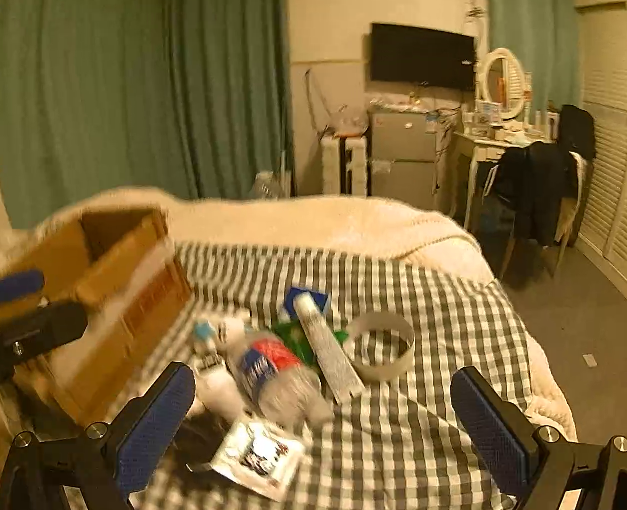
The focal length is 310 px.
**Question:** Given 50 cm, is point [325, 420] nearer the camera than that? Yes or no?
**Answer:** Yes.

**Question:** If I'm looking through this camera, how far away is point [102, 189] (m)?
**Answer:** 1.38 m.

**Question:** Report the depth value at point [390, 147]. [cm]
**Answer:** 170 cm.

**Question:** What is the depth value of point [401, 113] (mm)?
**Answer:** 1611 mm.

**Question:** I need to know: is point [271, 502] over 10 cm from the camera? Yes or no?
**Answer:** Yes.

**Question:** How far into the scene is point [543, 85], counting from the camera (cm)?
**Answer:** 153 cm.

